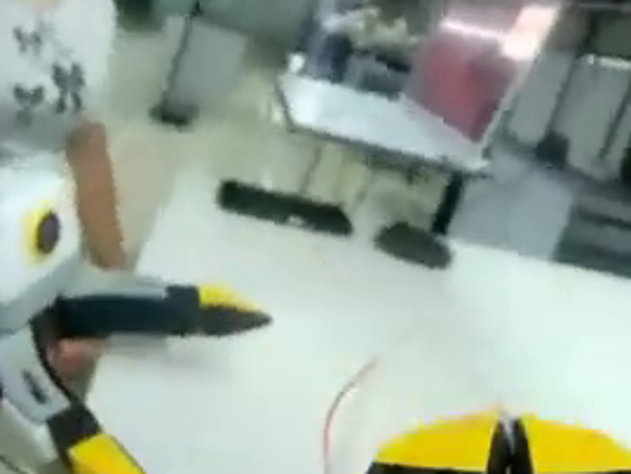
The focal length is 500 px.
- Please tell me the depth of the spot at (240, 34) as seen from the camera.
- 374.2 centimeters
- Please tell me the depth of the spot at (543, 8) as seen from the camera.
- 56.9 centimeters
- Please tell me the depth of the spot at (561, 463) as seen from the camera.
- 7.8 centimeters
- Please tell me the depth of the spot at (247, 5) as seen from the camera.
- 367.7 centimeters
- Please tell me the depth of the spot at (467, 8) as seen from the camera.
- 77.5 centimeters
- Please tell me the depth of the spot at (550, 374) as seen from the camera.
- 43.4 centimeters
